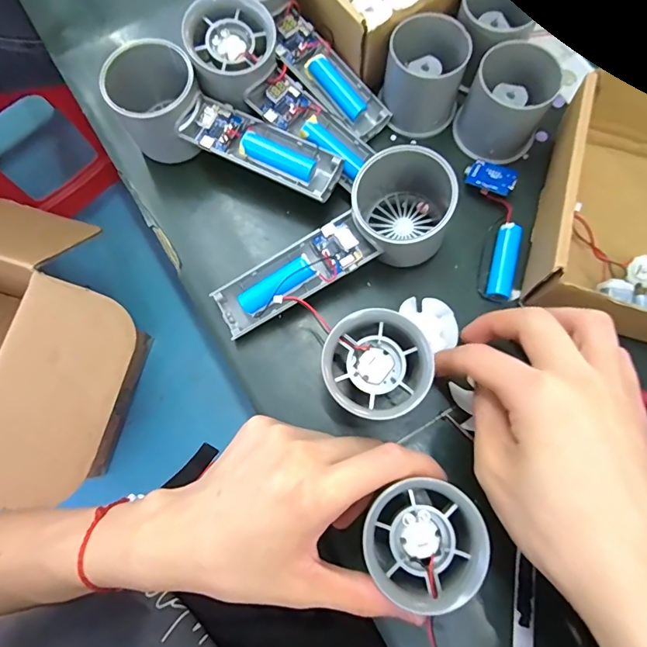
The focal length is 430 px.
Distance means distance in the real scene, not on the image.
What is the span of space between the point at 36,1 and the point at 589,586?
1.746 ft

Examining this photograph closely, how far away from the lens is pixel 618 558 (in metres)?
0.16

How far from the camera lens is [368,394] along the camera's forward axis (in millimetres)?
227

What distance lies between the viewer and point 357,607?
206 mm

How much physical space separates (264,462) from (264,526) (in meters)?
0.03

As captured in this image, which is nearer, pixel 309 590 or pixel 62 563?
pixel 309 590

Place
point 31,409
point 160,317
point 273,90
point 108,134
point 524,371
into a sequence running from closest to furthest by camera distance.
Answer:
point 524,371 → point 273,90 → point 108,134 → point 31,409 → point 160,317

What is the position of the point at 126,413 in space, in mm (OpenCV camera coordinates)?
(-455, 209, 1000)

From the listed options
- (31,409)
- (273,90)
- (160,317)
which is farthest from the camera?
(160,317)

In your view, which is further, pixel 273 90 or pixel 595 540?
pixel 273 90

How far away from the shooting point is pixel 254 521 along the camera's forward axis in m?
0.21

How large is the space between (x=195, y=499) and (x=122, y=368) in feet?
1.66

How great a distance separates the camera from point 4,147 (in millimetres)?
1175

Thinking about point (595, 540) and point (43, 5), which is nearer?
point (595, 540)

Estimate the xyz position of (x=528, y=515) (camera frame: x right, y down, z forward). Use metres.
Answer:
(0.084, 0.079, 0.178)

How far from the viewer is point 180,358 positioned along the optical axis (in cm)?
104.2

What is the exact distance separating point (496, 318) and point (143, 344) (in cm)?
94.0

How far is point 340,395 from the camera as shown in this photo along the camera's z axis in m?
0.23

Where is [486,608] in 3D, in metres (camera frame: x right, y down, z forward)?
(0.089, 0.156, 0.236)

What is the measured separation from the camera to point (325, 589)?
0.678ft

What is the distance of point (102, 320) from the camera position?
667 mm

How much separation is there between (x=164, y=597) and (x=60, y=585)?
0.353 ft

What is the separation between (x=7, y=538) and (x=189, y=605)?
0.452 ft
